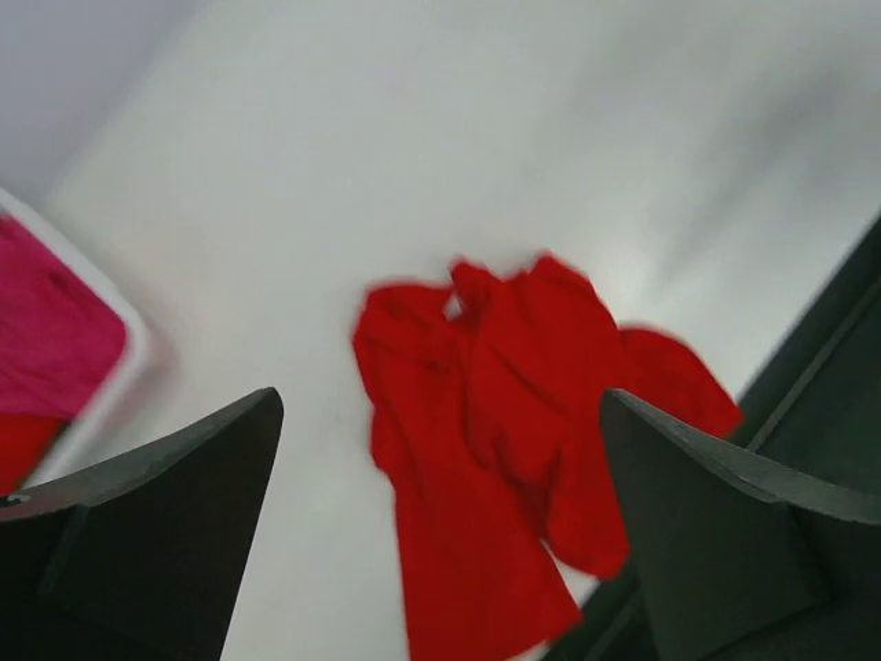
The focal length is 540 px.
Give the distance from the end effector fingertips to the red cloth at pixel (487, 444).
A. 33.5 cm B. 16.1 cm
A
